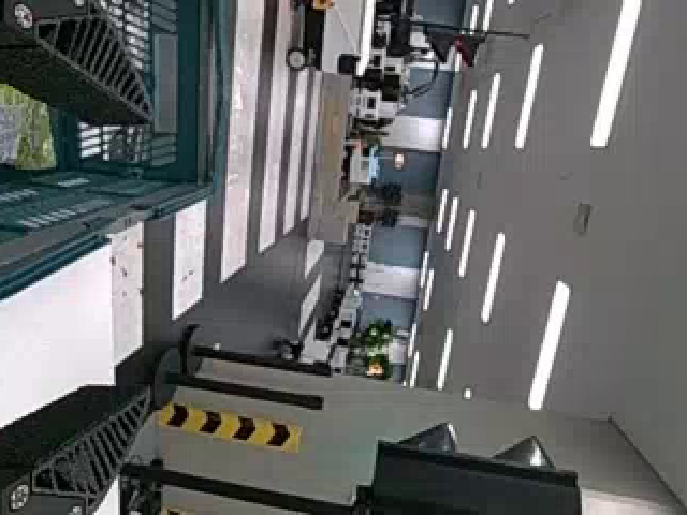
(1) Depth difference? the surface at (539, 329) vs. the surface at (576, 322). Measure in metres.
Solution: 0.73 m.
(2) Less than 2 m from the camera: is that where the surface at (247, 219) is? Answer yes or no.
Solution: No.
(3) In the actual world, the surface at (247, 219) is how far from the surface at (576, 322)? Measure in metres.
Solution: 2.73 m.
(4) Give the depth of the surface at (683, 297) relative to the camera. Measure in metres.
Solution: 2.54 m.
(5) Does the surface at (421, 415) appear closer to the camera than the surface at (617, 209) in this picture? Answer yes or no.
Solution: Yes.
